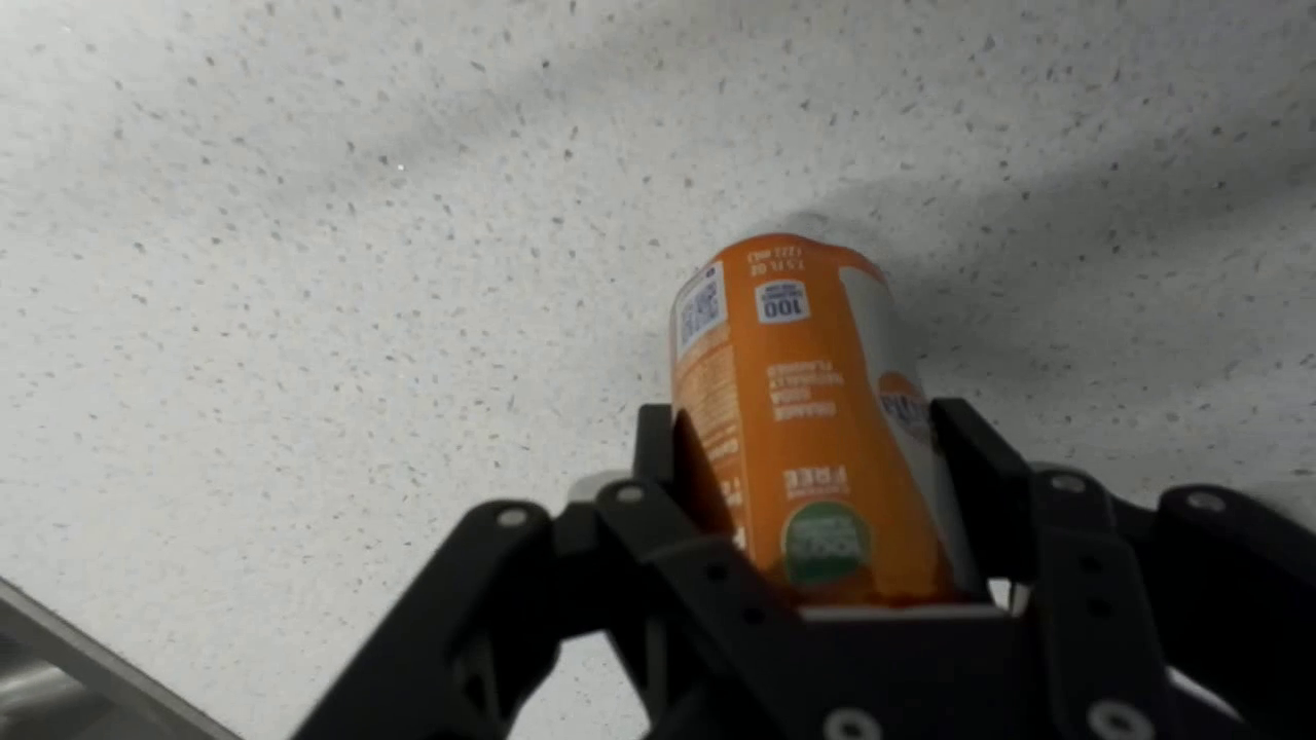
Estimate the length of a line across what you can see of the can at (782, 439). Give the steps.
Real size ~ 5.1 cm
Edge pixels: (687, 466), (927, 399)
Size in pixels = sqrt((927 - 687)**2 + (466 - 399)**2) = 249 px
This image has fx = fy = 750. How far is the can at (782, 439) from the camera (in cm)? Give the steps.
Depth = focal length * real size / size in pixels = 750 * 5.1 / 249 = 15.4 cm
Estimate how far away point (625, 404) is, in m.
0.252
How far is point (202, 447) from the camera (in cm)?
27.9
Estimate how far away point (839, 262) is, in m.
0.170
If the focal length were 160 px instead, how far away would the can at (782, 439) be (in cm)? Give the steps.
Depth = focal length * real size / size in pixels = 160 * 5.1 / 249 = 3.3 cm
